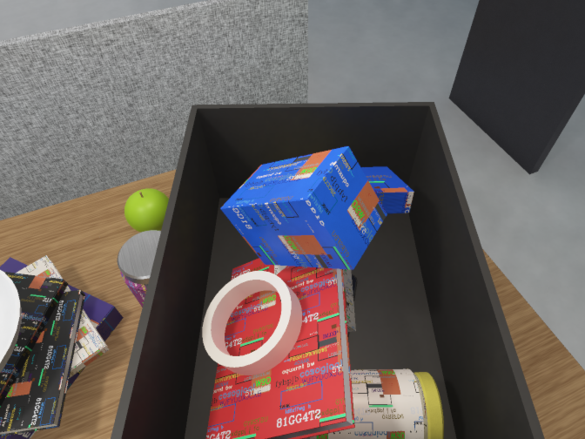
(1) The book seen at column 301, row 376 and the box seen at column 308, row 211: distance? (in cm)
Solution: Approx. 14.3 cm
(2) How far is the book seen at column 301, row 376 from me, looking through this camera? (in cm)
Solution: Approx. 35.9 cm
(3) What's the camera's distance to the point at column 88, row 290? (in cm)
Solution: Approx. 56.4 cm
